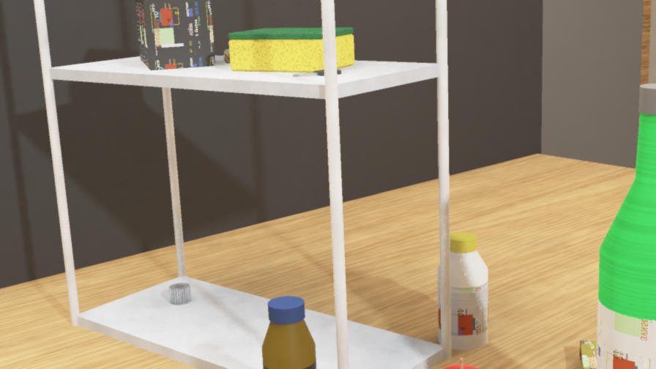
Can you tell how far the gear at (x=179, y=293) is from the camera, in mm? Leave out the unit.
1057

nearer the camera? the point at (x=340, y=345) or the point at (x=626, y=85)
point at (x=340, y=345)

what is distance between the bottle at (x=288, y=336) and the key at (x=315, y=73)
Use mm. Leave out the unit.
230

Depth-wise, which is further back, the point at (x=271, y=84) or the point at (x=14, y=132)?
point at (x=14, y=132)

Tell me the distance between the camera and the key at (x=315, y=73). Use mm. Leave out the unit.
793

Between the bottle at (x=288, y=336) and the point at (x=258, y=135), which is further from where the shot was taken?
point at (x=258, y=135)

